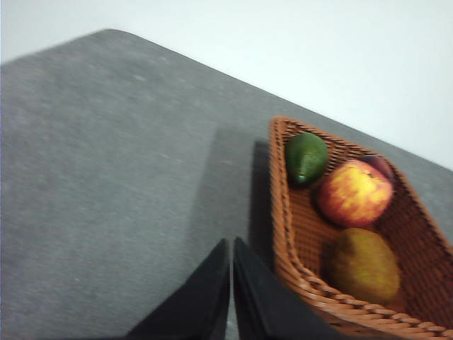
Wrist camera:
With the gripper held still, toward which side of the image should the green fruit at (362, 267) be moved to come in line with it?
Answer:
Left
Is the red-yellow apple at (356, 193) farther right than the robot hand? (Y/N)
Answer:
Y
The gripper should steer clear of the green fruit at (362, 267). Does that mean moving down or up in the image?
Answer:
Up
In the frame, which way do you look from the green fruit at (362, 267) to find the red-yellow apple: down or up?
Answer:
Up
